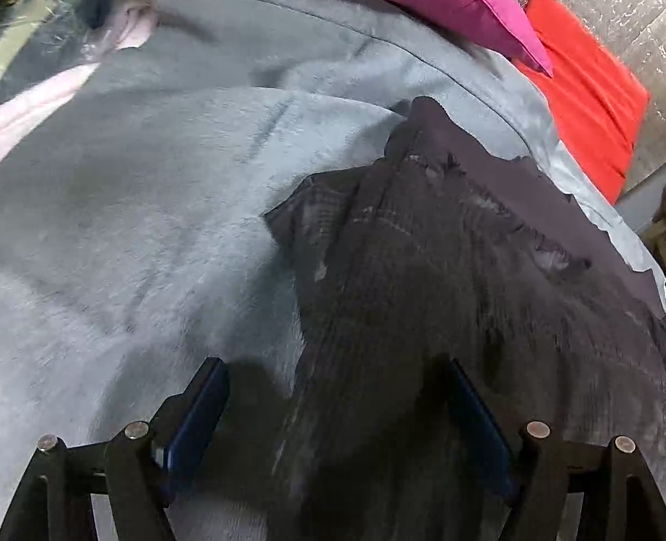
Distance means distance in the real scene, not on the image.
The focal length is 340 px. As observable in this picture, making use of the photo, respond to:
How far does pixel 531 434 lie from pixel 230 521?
10.0 centimetres

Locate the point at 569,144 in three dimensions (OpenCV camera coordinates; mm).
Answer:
(431, -230, 469)

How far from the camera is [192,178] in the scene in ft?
0.544

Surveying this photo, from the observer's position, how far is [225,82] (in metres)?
0.221

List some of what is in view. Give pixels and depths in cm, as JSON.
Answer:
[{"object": "light grey fleece blanket", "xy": [117, 237], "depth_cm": 14.1}]

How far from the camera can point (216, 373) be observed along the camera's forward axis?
0.334 ft

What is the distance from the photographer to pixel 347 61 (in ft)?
0.763

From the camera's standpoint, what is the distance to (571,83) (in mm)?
450

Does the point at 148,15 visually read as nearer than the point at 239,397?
No

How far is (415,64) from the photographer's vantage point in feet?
0.784

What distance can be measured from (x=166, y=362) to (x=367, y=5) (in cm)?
29.4

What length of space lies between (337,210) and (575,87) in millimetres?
652

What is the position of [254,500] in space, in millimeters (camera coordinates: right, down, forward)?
(-28, 81, 96)

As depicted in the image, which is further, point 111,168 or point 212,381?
point 111,168

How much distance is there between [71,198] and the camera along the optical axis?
0.141 metres

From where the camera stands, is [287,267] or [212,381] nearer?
[212,381]

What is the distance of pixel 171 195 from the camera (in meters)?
0.160

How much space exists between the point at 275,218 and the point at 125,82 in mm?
191
